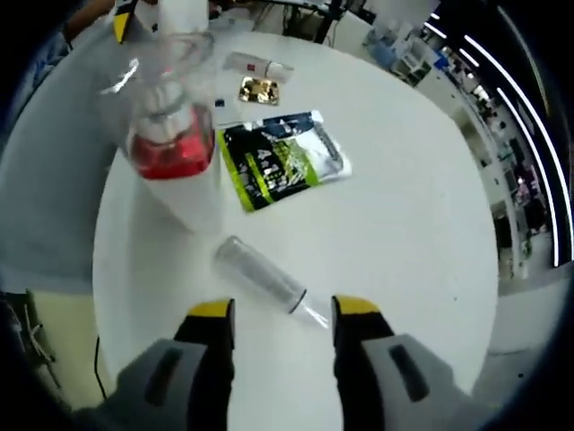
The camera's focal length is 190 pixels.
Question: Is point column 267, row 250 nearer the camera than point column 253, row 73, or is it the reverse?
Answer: point column 267, row 250

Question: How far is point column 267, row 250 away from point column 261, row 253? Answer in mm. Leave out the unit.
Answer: 7

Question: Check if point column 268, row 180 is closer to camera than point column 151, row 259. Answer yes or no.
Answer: No.

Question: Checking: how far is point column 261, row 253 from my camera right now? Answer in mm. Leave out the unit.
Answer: 183

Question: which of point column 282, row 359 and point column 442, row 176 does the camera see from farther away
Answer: point column 442, row 176

